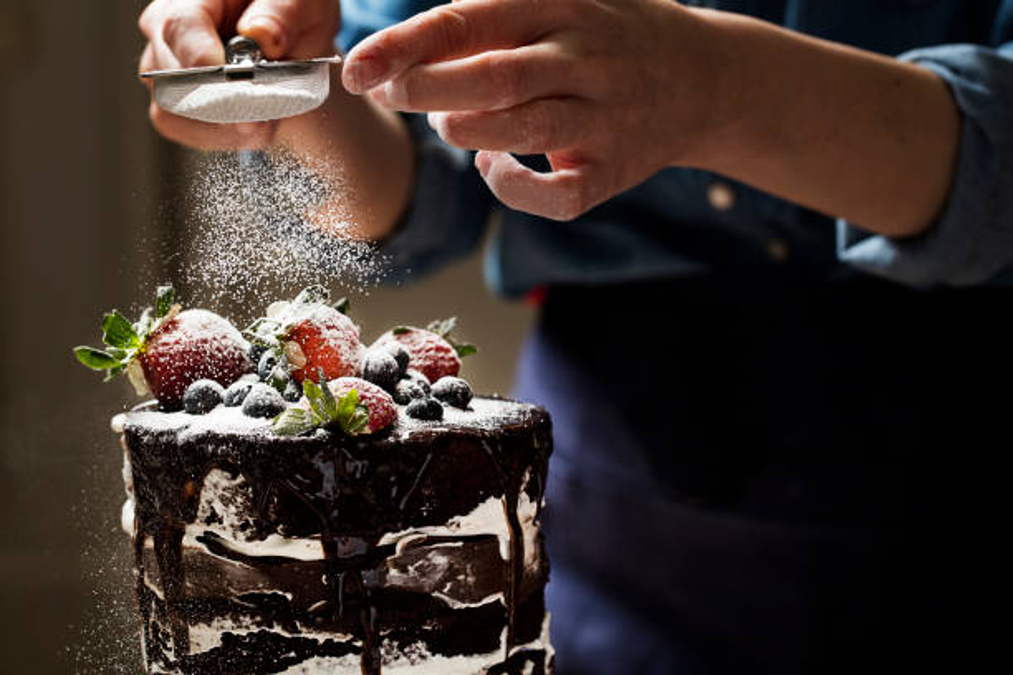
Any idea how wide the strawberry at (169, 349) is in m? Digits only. 0.042
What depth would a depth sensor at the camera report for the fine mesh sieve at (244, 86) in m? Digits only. 0.489
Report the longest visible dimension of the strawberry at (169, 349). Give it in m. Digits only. 0.059
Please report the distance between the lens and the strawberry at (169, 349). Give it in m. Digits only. 0.523
